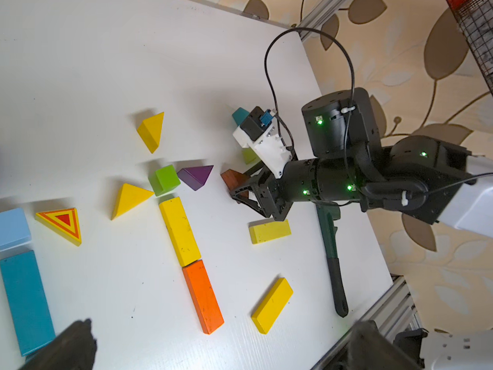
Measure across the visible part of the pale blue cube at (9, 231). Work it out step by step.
True span ≈ 3.4 cm
Opposite edges: (3, 212), (14, 247)
Span in pixels = √((14 - 3)² + (247 - 212)²) = 37 px
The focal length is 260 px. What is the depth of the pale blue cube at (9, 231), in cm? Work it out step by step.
Distance = focal length × true span / span in pixels = 260 × 3.4 / 37 = 23.9 cm
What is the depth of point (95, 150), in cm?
35.1
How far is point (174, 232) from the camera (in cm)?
36.7
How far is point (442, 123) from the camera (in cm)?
60.5
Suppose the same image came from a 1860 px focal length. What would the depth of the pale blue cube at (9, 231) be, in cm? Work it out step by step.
Distance = focal length × true span / span in pixels = 1860 × 3.4 / 37 = 170.9 cm
